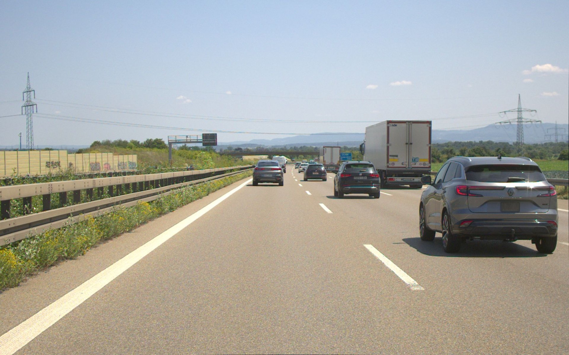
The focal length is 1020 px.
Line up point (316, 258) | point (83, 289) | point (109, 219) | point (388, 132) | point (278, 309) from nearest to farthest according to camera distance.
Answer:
point (278, 309)
point (83, 289)
point (316, 258)
point (109, 219)
point (388, 132)

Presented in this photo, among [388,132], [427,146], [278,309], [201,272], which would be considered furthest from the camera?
[388,132]

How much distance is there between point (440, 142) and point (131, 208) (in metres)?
38.2

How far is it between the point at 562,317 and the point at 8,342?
5369 millimetres

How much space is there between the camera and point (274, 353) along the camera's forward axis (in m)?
8.14

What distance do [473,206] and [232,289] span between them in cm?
453

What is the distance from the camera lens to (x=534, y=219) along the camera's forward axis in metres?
14.7

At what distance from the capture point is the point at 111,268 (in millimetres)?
14394

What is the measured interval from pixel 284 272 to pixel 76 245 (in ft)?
11.3

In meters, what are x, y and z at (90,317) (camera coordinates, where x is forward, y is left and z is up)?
(9.84, 1.86, -1.39)

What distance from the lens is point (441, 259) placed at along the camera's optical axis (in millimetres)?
16087

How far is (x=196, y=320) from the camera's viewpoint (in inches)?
385

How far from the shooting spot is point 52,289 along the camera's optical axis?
12.0 m

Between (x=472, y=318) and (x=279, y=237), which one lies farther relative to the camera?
(x=279, y=237)

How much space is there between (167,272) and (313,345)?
5.78m

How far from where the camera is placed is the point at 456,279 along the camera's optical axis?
13289 millimetres

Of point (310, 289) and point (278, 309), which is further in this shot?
point (310, 289)

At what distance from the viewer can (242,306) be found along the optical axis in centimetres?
1079

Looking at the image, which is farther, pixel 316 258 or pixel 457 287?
pixel 316 258

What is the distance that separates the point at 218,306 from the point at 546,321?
131 inches

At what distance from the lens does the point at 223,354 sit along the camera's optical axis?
26.4 ft

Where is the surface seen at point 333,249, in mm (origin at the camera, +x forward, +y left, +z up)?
(17753, -893, -1317)

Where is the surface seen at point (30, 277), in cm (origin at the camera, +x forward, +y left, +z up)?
(1254, 312, -128)
